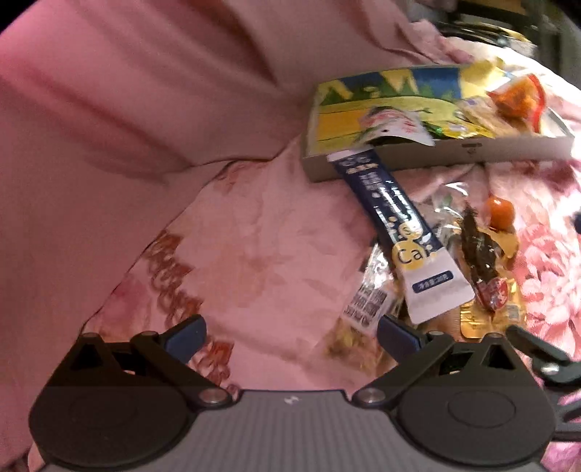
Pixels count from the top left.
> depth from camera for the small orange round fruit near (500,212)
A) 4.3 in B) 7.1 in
B)
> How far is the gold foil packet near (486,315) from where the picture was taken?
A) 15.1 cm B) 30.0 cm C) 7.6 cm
A)
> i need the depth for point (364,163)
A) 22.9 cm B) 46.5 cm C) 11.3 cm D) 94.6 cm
A)
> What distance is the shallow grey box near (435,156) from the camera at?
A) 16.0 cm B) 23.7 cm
B)
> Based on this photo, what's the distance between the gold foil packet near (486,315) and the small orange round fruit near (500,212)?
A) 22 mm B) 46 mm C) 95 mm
C)
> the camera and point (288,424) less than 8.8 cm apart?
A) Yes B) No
A)
